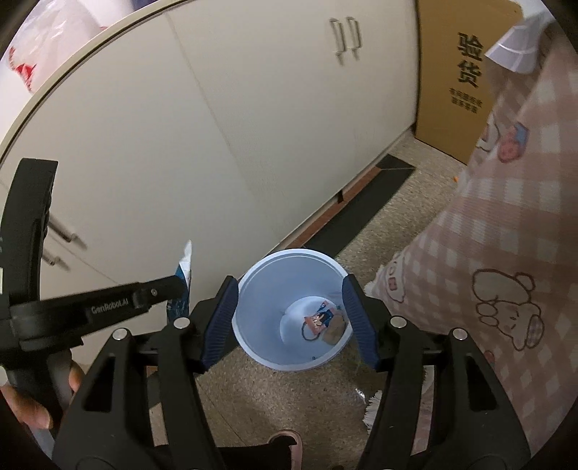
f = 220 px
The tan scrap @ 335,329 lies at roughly 56 cm from the camera.
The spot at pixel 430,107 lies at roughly 77 cm from the camera.
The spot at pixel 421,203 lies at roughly 74 cm from the camera.
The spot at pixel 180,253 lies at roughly 46 cm from the camera.
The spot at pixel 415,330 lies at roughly 7 cm from the camera.
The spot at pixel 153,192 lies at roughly 34 cm from the camera.
